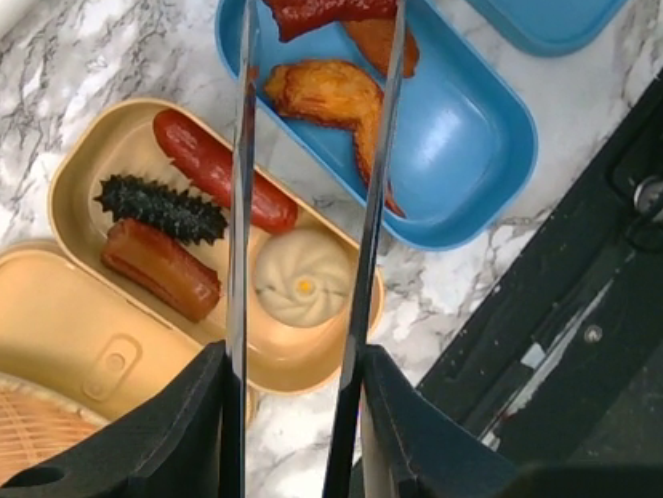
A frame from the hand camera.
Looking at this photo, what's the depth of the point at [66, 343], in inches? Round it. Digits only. 15
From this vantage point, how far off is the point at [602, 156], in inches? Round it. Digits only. 16
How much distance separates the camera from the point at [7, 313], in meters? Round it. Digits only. 0.37
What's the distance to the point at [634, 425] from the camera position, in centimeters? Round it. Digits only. 44
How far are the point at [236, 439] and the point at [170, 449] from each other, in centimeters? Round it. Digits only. 4
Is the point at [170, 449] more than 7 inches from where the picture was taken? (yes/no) No
